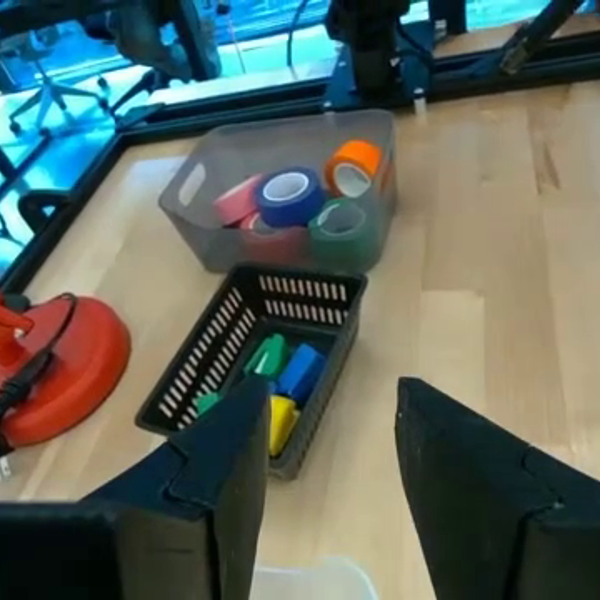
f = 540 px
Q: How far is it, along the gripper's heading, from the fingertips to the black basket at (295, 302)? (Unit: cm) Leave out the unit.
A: 30.6
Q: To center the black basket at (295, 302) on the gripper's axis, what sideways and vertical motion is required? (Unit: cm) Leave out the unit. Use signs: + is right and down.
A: 0.1, 8.9
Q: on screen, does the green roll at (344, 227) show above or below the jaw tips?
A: above
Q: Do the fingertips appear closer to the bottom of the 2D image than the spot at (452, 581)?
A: no
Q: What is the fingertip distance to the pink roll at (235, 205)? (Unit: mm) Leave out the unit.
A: 431
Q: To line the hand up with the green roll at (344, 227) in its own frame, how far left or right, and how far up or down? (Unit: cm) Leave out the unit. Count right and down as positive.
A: 4.4, 4.2
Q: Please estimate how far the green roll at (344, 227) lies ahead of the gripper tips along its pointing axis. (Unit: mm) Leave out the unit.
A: 368
